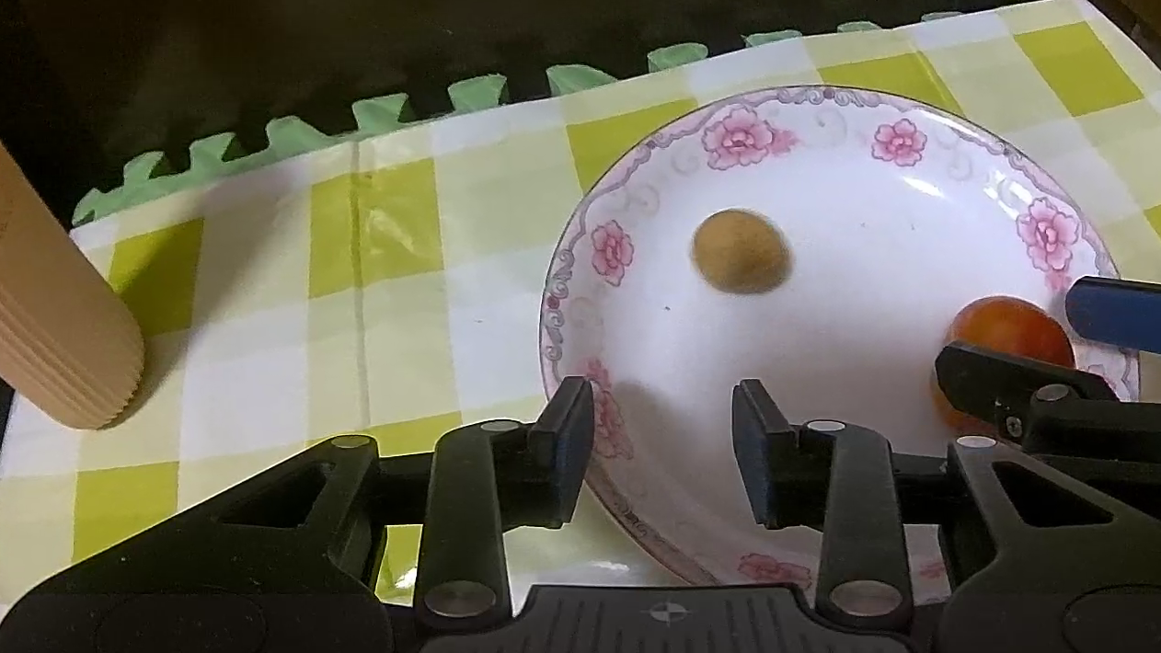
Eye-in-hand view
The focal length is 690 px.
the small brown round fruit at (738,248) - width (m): 0.033
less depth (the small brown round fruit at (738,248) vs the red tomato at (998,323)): red tomato
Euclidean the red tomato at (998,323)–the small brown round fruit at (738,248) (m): 0.091
